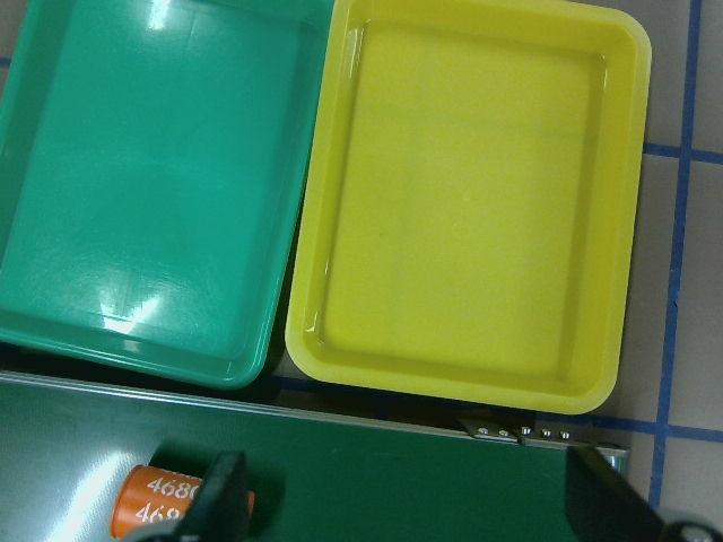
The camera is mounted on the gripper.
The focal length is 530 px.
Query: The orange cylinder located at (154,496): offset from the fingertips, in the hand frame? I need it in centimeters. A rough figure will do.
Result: left: 15, down: 11 and forward: 17
